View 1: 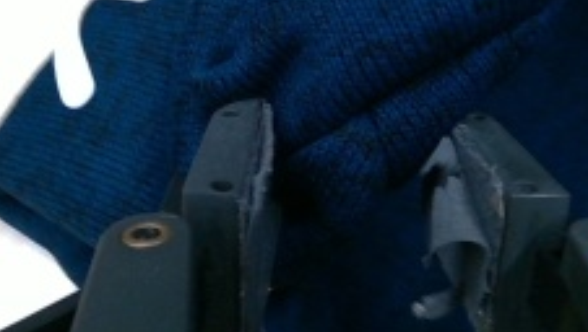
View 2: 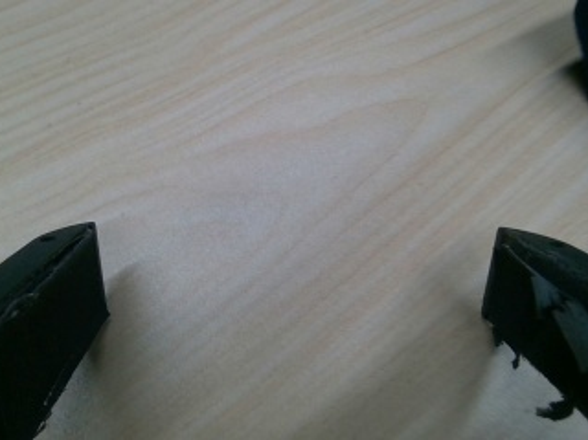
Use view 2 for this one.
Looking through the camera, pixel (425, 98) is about 0.133 m away.
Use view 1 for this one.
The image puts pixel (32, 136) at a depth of 0.132 m.
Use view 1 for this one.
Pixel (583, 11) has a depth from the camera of 0.186 m.
